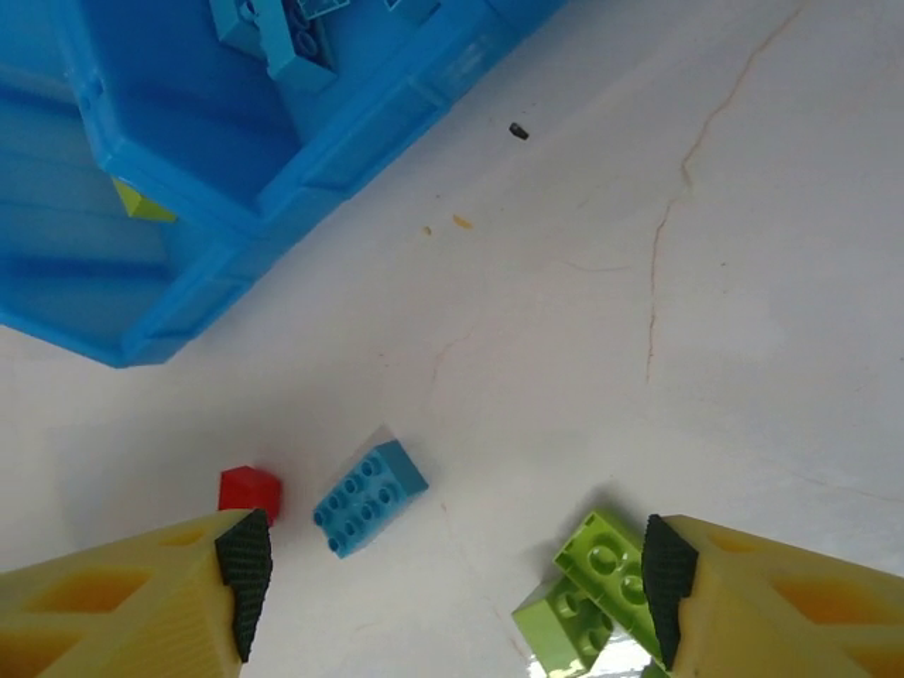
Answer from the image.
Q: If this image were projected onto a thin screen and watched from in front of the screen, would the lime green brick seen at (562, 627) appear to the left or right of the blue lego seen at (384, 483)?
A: Right
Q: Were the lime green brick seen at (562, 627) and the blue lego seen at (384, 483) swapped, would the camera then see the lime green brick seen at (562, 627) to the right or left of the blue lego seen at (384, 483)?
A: Left
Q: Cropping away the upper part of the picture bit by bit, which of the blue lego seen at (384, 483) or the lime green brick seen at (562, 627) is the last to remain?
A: The lime green brick
